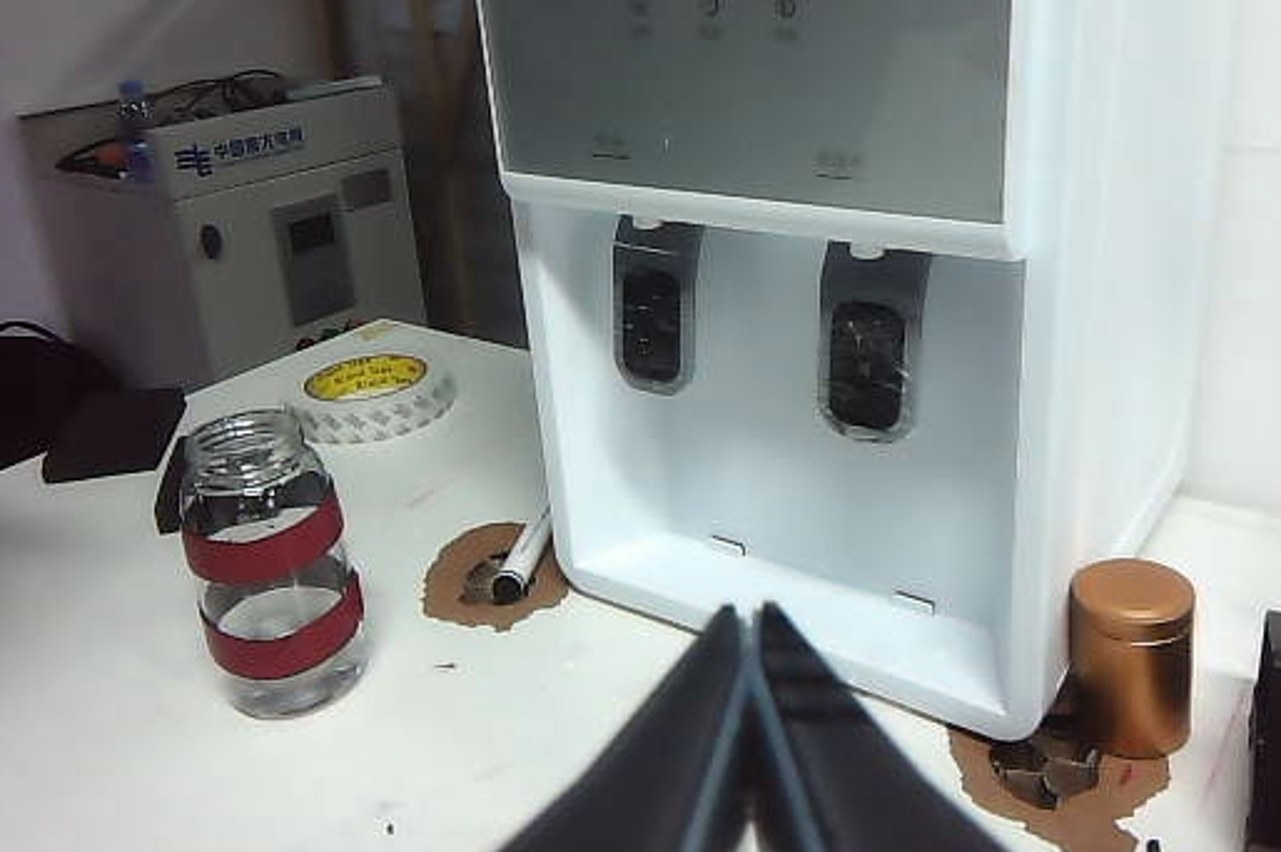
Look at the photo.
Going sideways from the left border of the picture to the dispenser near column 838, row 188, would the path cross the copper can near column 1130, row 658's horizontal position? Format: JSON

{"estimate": "no"}

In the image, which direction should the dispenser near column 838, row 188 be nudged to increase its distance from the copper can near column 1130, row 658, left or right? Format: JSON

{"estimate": "left"}

